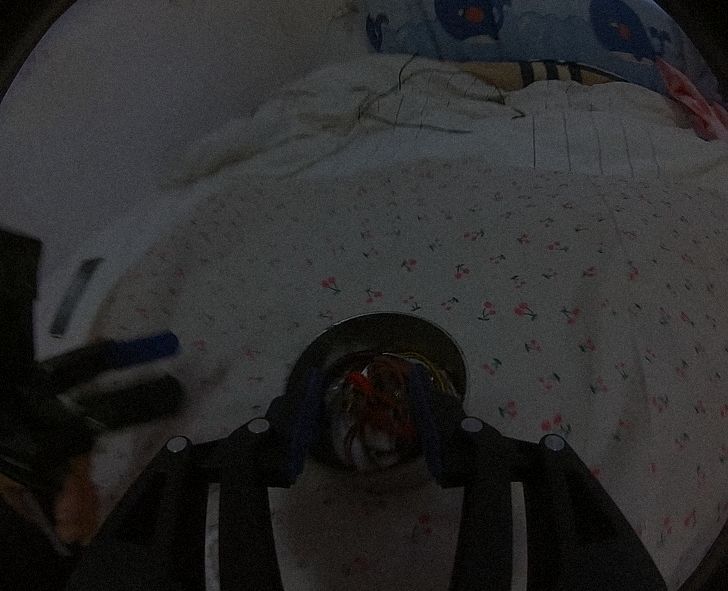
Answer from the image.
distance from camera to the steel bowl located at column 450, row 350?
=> It's 141 mm away.
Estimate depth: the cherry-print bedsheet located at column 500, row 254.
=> It's about 220 mm away.
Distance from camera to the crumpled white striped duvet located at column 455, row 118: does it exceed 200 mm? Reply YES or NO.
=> YES.
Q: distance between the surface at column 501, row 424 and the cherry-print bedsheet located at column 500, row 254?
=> It's about 145 mm.
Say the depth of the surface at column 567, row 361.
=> That's 142 mm.
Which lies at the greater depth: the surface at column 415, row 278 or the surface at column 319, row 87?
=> The more distant is the surface at column 319, row 87.
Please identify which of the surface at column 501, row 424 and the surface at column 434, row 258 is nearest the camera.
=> That would be the surface at column 501, row 424.
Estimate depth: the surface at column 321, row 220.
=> Depth: 357 mm.
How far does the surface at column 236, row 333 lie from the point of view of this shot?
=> Maybe 251 mm.
